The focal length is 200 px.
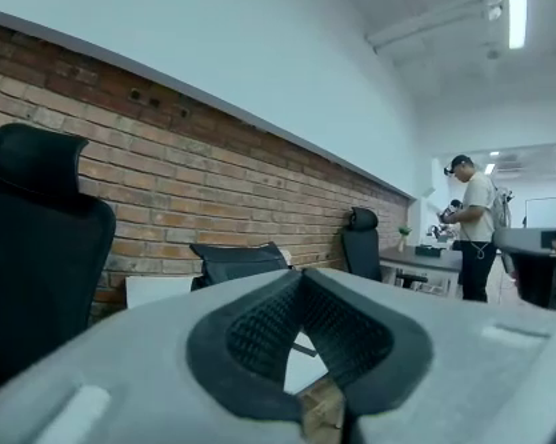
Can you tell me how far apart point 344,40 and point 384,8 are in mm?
805

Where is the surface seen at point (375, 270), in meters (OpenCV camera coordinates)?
(0.725, 0.391, 1.448)

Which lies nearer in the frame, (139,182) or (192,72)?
(192,72)

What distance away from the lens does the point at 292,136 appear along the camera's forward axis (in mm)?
889

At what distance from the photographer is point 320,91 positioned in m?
0.94

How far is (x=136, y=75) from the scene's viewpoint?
1.728ft

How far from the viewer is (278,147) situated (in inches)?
38.58

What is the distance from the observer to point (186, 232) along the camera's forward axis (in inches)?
29.92

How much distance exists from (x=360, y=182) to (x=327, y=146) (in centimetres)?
68.7

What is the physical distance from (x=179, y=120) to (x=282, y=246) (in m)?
0.76

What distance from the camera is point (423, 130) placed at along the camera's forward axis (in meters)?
2.37

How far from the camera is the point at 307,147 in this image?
101.7 centimetres

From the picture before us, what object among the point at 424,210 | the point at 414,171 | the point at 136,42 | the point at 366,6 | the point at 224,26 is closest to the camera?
the point at 136,42

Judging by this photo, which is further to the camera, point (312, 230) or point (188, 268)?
point (312, 230)

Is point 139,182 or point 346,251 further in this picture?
point 346,251

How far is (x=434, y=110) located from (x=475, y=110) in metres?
0.63

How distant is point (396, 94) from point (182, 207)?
2.48 metres

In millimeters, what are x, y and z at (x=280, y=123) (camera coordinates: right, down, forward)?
(5, -426, 802)

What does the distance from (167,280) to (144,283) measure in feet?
0.28

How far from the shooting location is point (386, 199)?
1962 mm

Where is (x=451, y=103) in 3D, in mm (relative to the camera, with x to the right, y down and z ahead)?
(2581, -1649, 1979)

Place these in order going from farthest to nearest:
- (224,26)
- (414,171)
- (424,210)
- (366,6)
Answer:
(424,210)
(414,171)
(366,6)
(224,26)

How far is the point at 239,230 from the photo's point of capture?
90.9 cm
